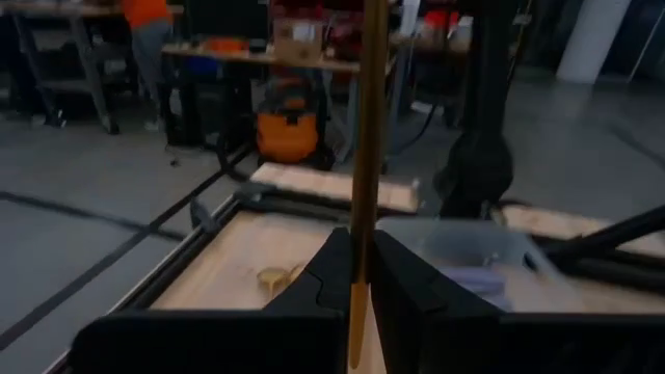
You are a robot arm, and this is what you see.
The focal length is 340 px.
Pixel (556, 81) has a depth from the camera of five hundred thirteen centimetres.
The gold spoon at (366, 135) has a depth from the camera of eight centimetres.
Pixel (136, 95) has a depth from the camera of three hundred sixty-seven centimetres.
